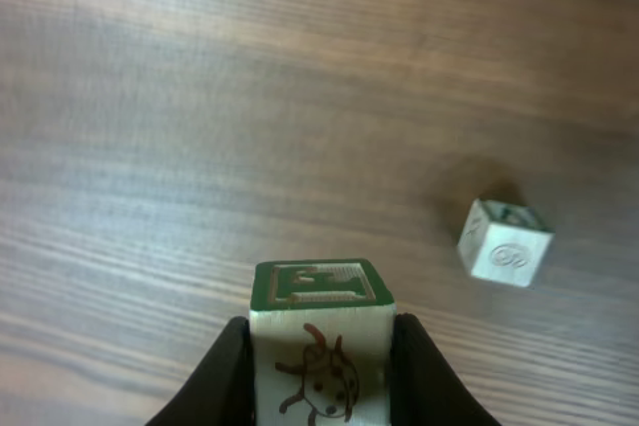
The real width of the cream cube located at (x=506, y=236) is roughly 3.8 cm.
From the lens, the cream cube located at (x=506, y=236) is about 19.5 cm away.
